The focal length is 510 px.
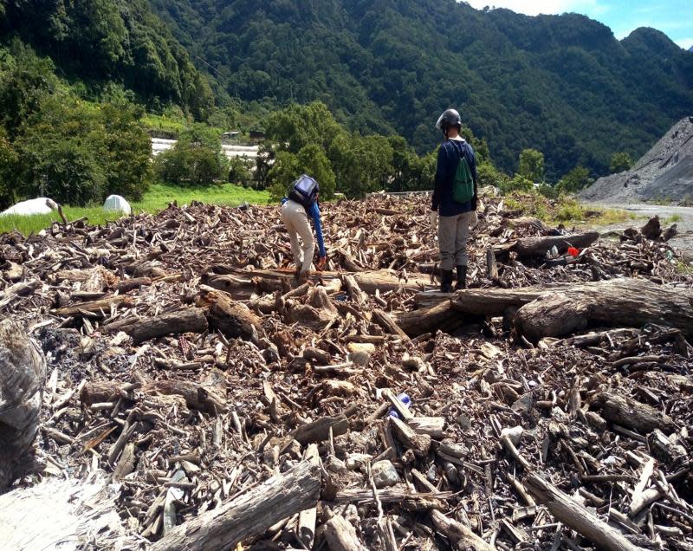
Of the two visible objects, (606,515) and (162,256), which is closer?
(606,515)

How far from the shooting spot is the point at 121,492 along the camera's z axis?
338 cm

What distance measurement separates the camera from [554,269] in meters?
6.31

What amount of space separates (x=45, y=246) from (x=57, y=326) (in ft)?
10.6

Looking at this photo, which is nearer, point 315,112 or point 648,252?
point 648,252

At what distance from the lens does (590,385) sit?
399cm

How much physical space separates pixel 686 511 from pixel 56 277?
6.95 metres

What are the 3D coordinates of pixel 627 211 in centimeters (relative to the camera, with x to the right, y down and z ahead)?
(796, -180, 1450)

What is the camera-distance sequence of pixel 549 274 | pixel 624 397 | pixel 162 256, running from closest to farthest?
pixel 624 397
pixel 549 274
pixel 162 256

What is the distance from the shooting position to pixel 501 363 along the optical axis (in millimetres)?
4488

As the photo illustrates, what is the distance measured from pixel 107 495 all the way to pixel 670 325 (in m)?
4.74

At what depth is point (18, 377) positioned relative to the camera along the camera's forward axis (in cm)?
328

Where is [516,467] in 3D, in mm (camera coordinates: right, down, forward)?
(1146, 1292, 3447)

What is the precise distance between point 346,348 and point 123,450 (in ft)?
7.08

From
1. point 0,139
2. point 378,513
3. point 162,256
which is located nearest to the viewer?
point 378,513

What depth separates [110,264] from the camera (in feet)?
24.5

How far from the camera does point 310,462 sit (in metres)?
3.08

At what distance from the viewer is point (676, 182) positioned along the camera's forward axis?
70.4ft

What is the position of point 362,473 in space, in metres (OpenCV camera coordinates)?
(0.11, 1.30, 3.37)

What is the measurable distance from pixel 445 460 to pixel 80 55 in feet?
273

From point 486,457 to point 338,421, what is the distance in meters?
1.06

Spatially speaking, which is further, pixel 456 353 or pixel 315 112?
pixel 315 112

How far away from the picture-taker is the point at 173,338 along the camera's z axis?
5.26 meters
